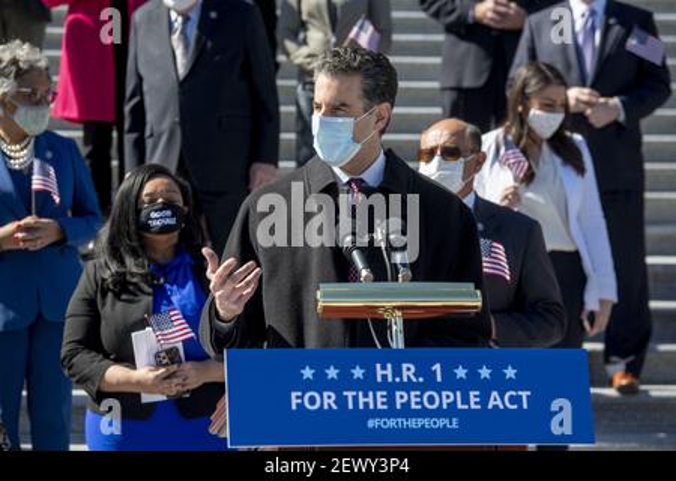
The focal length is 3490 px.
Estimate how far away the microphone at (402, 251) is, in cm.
819.5
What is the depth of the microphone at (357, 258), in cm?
818.7
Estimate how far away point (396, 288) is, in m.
7.789
